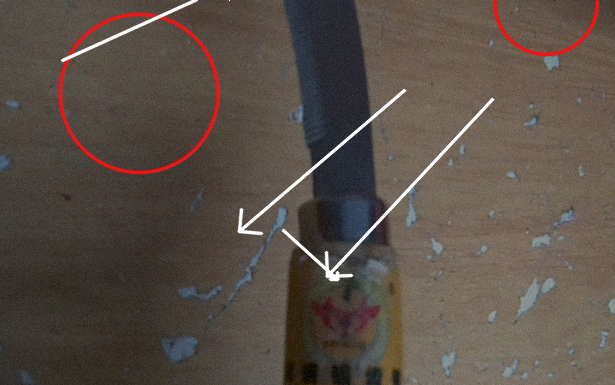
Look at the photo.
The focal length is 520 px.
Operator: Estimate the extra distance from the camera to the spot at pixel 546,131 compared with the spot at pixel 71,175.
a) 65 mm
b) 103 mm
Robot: a
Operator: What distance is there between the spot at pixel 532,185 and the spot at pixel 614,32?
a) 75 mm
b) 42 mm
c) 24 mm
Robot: a
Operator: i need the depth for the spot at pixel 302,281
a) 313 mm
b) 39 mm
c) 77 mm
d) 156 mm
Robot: c
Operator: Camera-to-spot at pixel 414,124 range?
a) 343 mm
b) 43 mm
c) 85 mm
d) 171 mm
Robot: d
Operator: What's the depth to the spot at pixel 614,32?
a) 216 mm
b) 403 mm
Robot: a
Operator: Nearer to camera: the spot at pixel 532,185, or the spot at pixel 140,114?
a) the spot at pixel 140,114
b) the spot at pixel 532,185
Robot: a
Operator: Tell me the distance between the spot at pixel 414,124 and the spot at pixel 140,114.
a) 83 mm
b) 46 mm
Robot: a
